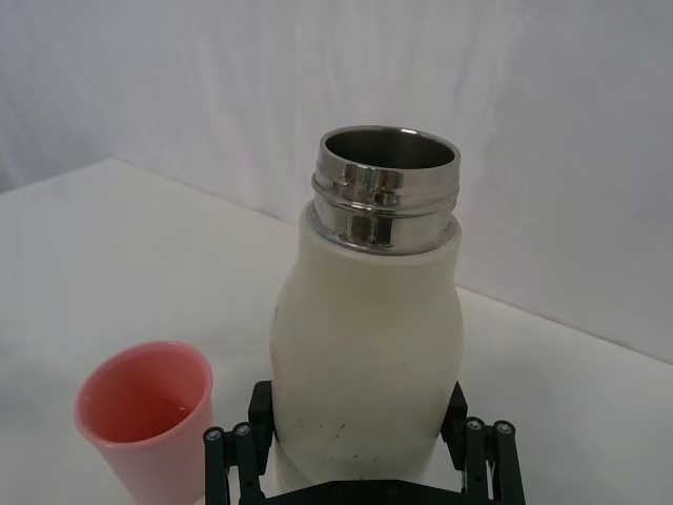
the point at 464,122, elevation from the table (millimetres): 171
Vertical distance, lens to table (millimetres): 268
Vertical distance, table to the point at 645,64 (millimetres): 231
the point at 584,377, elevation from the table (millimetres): 0
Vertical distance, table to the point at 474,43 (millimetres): 232
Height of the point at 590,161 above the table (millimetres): 161
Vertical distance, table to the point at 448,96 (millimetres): 190
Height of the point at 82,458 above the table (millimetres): 0
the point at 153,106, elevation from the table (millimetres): 115
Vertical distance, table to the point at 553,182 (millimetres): 137
